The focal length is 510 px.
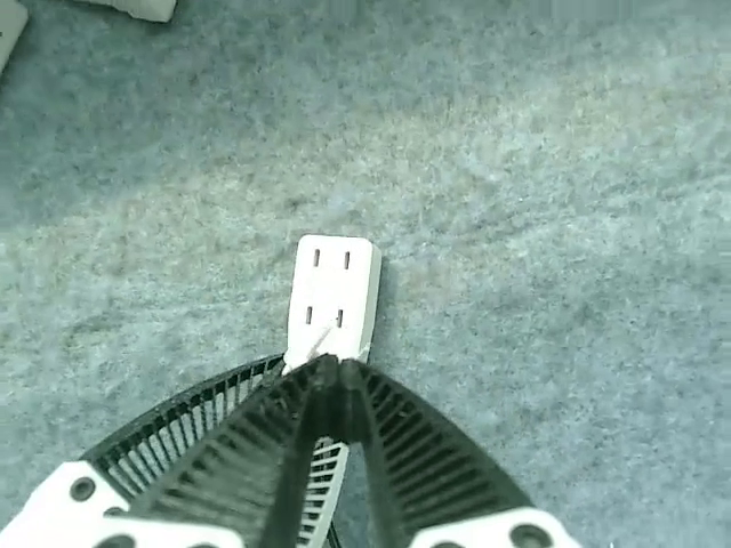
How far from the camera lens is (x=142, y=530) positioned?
76 mm

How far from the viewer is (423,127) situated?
217mm

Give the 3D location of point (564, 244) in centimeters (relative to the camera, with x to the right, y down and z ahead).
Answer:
(7.4, -1.2, 20.6)

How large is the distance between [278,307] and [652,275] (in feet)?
0.489

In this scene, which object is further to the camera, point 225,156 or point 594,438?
point 225,156

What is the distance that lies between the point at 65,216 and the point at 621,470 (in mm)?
250

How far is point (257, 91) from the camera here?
0.226m

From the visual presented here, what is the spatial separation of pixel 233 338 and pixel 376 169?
92 mm

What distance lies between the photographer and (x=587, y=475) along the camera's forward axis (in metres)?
0.194

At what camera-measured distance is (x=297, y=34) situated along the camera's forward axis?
0.752 feet

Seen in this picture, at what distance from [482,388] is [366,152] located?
10.8 cm

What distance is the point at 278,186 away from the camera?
21.9cm

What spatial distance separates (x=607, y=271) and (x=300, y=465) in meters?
0.153

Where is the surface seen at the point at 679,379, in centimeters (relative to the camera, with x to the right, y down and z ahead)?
(11.4, 4.0, 19.6)

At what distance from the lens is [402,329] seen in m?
0.206

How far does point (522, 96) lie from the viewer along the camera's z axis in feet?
0.709

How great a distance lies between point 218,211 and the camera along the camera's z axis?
8.63 inches

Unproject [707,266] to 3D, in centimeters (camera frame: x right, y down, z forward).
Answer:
(12.8, -0.3, 20.1)

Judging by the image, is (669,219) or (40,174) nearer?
(669,219)

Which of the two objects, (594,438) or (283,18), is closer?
(594,438)

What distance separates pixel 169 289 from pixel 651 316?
194 millimetres
